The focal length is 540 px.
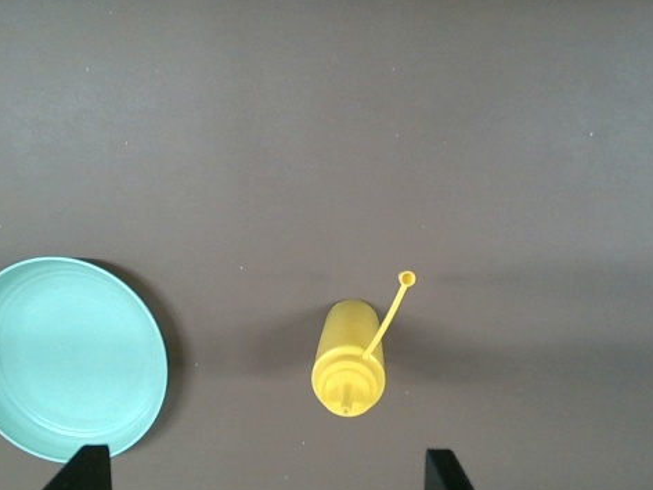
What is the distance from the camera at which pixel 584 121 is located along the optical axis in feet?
1.477

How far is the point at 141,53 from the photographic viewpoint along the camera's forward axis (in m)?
0.463

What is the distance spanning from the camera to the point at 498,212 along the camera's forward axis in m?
0.463

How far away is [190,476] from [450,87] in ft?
1.421

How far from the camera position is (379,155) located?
0.462 meters

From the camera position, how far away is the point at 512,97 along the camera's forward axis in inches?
17.75

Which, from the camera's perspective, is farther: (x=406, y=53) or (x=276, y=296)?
(x=276, y=296)

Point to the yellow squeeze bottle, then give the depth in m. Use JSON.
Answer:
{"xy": [349, 367], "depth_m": 0.336}

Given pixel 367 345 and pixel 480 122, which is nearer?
pixel 367 345

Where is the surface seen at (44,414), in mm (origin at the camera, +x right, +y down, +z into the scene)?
(-275, 166, 505)

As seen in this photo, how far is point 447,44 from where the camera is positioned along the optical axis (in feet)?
1.472

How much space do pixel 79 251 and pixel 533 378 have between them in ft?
1.410

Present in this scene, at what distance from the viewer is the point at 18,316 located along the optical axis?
0.491m

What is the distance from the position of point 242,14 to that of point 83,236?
0.243m

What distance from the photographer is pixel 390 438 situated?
0.494 metres

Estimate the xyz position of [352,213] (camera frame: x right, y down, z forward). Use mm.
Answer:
(22, -27, 470)

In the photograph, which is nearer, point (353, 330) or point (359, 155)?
point (353, 330)

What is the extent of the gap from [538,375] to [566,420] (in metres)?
0.050
